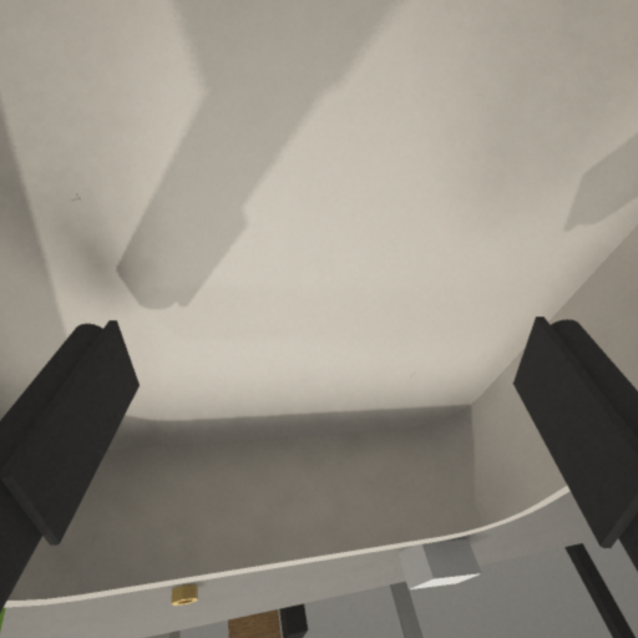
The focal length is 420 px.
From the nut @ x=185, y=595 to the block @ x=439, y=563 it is 8.9 inches.
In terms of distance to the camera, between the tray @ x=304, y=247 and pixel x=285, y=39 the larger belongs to the tray @ x=304, y=247.
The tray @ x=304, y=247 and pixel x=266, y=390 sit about 2.5 inches from each other.
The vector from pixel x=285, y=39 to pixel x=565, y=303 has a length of 4.8 inches.
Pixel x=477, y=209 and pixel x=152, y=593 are 15.2 inches apart.
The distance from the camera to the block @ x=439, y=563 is 15.3 inches.
